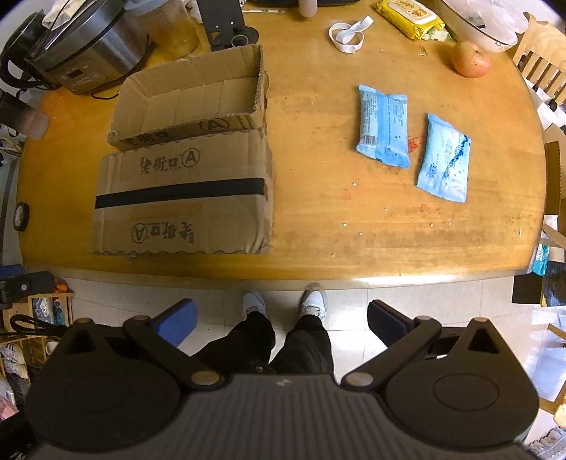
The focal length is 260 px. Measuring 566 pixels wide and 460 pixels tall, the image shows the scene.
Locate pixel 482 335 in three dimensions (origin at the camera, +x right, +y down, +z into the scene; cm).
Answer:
(7.0, 3.4, 6.7)

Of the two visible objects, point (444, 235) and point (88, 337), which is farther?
point (444, 235)

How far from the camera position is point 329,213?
327 millimetres

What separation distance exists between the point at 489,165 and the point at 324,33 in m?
0.360

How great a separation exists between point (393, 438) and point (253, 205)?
231 millimetres

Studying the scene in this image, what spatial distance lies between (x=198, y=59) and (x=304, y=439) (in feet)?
1.383

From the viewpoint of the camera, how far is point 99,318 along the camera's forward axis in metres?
1.132

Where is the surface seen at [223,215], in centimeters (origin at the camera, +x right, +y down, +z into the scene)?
(-5.7, -2.3, 25.3)

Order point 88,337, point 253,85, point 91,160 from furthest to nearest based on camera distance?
point 91,160, point 253,85, point 88,337

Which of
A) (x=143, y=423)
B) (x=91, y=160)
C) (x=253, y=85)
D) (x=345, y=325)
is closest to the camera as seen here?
(x=143, y=423)

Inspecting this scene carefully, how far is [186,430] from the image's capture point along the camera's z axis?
0.123ft

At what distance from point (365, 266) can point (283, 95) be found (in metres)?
0.273

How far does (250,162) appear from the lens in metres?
0.254

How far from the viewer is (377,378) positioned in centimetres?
5.5

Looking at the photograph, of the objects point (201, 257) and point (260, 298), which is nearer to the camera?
point (201, 257)

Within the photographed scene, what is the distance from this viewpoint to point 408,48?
0.342 meters

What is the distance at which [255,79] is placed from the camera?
353mm

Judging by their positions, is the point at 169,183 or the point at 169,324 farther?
the point at 169,183

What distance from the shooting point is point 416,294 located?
3.240ft

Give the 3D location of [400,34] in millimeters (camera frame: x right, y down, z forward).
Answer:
(225, -388, 347)

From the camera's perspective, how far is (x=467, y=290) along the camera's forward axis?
0.954m

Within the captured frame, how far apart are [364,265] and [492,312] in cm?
113.6

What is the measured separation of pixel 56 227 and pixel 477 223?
0.737 meters
